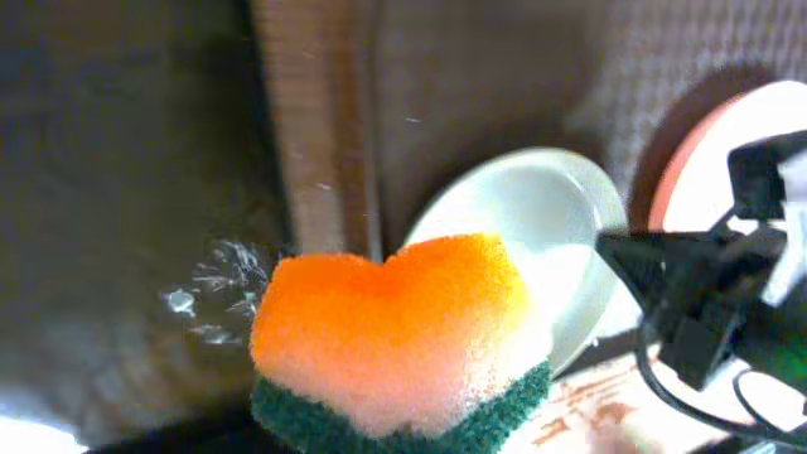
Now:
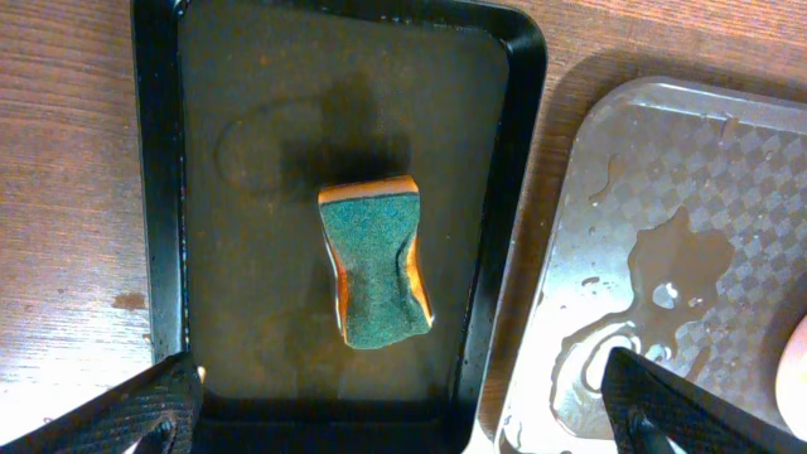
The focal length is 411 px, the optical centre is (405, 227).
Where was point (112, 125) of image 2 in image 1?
out of view
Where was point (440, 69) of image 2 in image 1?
out of view
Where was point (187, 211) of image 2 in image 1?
out of view
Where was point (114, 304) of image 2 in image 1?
out of view
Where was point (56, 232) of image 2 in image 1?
out of view
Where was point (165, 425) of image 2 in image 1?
on the gripper
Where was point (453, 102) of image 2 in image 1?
[182, 19]
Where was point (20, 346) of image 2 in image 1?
out of view
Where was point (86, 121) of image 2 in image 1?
out of view
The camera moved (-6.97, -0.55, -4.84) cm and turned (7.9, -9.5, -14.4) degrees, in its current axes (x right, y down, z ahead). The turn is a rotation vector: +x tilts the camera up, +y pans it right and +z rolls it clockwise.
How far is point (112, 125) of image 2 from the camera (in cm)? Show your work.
Same point in image 1: out of view, so can't triangulate
Depth by eye: about 22.0 cm
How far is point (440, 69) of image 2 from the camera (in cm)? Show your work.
Same point in image 1: out of view, so can't triangulate
Depth by eye: about 23.3 cm
